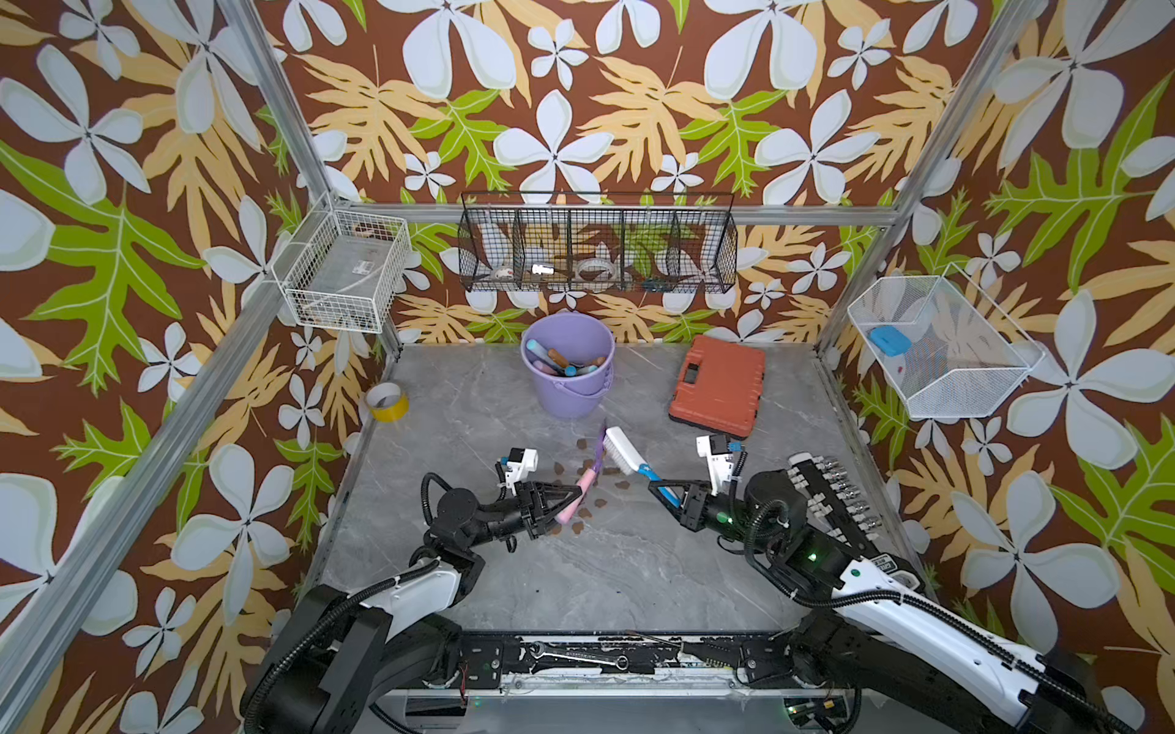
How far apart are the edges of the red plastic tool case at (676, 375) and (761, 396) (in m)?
0.205
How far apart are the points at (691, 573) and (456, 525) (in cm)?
47.8
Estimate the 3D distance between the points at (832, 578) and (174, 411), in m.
0.860
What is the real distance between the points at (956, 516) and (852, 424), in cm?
34.8
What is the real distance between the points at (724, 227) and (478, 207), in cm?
51.6
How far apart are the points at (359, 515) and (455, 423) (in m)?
0.279
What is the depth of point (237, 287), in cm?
69.3
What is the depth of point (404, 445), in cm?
102.8
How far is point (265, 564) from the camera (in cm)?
77.6
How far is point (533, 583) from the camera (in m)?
0.843
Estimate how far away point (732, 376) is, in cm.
109.1
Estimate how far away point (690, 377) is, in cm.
113.0
